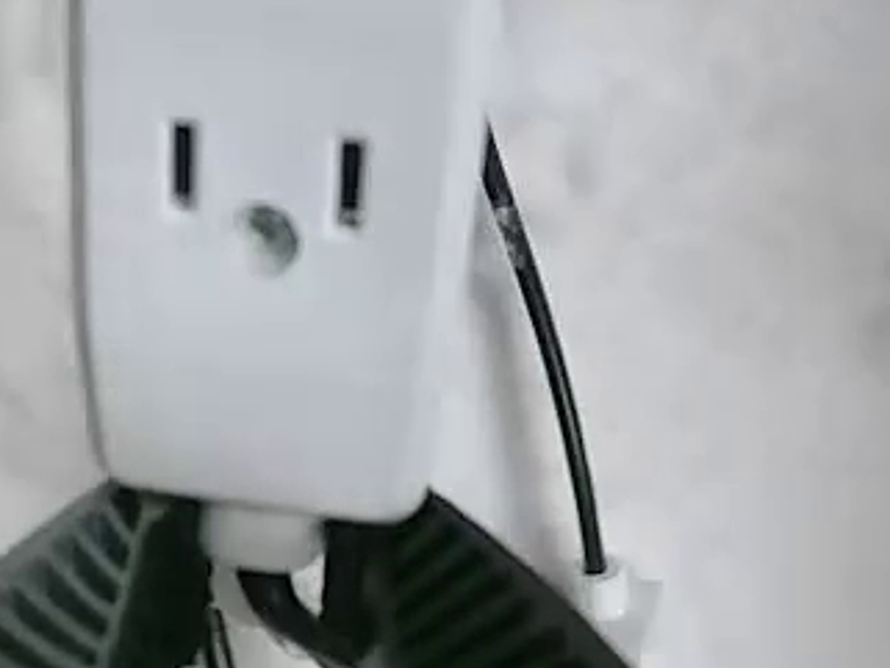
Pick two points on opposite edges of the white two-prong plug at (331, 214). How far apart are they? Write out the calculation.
Actual size ≈ 3.2 cm
Edge pixels: (76, 214), (472, 214)
Size in pixels = 472 - 76 = 396 px
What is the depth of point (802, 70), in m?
0.204
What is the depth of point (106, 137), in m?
0.098
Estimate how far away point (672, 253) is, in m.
0.212
